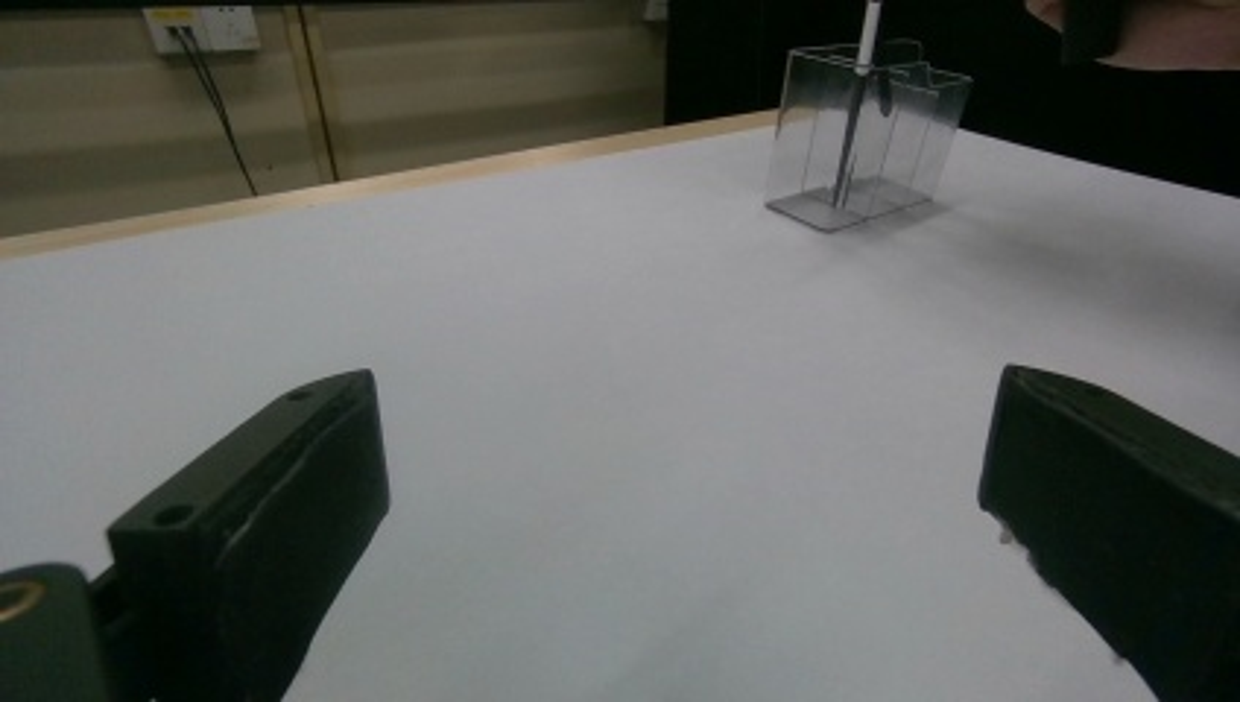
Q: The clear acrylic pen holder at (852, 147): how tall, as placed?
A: 0.099 m
